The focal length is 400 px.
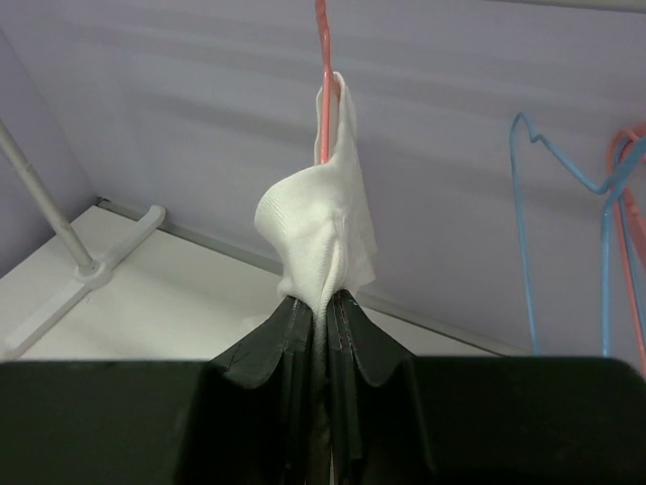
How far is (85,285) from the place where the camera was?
699 millimetres

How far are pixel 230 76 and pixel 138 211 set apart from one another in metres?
0.466

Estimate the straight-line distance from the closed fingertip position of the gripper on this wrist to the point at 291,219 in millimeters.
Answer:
32

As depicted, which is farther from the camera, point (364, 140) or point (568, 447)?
point (364, 140)

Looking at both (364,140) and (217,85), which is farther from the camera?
(217,85)

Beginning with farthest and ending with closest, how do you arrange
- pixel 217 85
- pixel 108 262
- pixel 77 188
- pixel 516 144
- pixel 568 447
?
pixel 77 188, pixel 108 262, pixel 217 85, pixel 516 144, pixel 568 447

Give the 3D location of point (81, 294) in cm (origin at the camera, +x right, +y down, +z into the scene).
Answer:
(-42.2, 9.5, 69.9)

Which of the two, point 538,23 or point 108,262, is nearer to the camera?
point 538,23

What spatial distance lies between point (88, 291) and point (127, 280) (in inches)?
2.67

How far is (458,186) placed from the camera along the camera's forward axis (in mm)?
489

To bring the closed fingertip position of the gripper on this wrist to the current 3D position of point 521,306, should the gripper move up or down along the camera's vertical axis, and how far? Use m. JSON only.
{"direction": "down", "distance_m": 0.074}

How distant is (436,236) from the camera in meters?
0.557

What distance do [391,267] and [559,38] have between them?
38.1cm

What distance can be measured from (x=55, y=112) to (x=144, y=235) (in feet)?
0.967

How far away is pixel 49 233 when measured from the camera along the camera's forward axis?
84.3cm

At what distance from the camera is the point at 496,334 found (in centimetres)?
63.5

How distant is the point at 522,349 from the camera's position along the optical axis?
2.051ft

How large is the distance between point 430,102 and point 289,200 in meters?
0.354

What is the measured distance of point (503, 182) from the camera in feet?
1.509

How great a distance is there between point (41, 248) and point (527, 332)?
904 mm

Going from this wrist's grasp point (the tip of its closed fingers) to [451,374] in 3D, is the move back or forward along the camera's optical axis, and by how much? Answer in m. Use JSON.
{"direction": "back", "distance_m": 0.116}

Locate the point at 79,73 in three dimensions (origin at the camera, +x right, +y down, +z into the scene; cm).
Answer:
(-40.6, -28.3, 66.4)

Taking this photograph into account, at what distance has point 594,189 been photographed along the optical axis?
0.411 metres

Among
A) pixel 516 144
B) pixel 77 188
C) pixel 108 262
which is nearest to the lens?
pixel 516 144

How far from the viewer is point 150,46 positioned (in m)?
0.559

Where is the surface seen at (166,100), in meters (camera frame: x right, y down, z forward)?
(-0.240, -0.219, 0.617)

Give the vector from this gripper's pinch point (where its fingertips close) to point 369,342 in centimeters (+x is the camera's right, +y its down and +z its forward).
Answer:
(1.1, 0.2, -5.9)
